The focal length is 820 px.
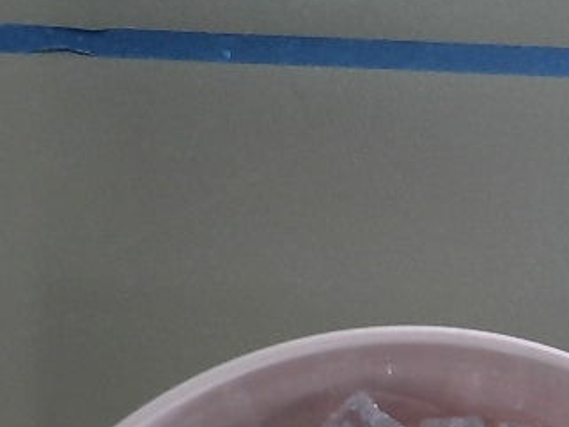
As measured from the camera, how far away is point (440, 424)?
0.724ft

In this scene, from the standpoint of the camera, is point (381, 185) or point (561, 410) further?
point (381, 185)

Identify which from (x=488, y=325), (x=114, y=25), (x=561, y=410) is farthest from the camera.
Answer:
(x=114, y=25)

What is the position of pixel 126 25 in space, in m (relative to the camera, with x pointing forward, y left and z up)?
(0.287, 0.053, 0.063)

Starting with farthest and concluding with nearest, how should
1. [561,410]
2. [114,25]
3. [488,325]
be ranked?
[114,25], [488,325], [561,410]

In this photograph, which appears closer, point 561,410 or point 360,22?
point 561,410

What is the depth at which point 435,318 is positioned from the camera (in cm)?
26.8

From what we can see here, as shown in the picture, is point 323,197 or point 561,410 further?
point 323,197

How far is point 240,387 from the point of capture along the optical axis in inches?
7.32

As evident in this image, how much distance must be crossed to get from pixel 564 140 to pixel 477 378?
11.8cm

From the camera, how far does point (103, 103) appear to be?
0.930ft

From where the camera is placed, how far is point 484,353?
0.570ft

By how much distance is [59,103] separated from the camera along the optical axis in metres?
0.28

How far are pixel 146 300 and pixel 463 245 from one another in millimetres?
107

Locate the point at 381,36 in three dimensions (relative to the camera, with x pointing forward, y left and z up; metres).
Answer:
(0.283, -0.033, 0.060)

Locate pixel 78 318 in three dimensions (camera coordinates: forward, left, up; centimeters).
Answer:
(27.3, 6.8, -3.5)

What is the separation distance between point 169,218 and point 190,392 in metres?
0.11

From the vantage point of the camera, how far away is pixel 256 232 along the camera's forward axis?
0.28 metres

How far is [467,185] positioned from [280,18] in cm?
8.5

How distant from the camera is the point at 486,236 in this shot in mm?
271

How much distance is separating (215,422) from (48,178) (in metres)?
0.12

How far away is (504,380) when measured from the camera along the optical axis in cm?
18.6

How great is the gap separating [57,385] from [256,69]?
0.407 ft
